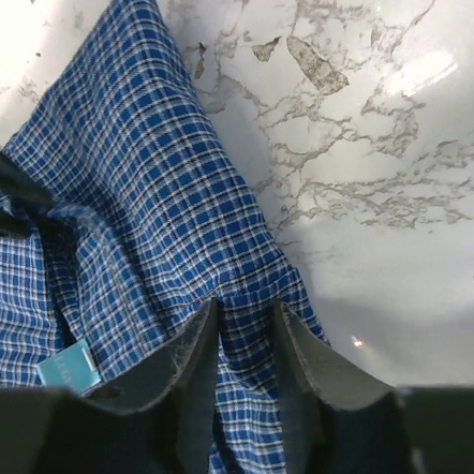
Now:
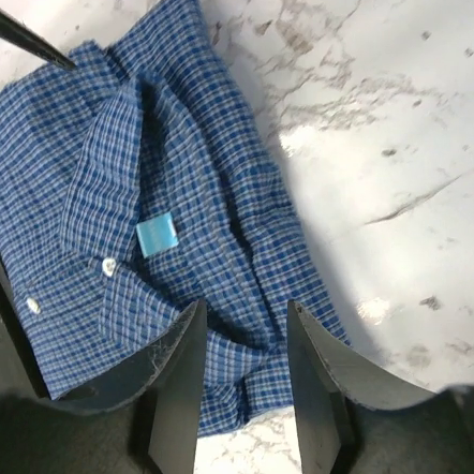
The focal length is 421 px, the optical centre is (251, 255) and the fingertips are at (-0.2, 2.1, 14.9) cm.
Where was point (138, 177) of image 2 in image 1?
[51, 307]
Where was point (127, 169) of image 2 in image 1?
[35, 300]
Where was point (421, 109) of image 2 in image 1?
out of view
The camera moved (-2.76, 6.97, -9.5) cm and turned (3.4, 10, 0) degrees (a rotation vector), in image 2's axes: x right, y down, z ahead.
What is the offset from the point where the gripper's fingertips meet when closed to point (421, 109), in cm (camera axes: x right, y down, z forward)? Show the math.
Match in image 1: out of view, so can't triangulate
Depth by eye ≈ 21.6 cm
Right of the camera ≈ 8.9 cm
Down from the camera ≈ -7.5 cm
From the fingertips = (right, down, depth) - fingertips = (8.9, -7.5, 21.6) - (-0.2, 2.1, 14.9) = (9.1, -9.6, 6.7) cm
Between the fingers? no
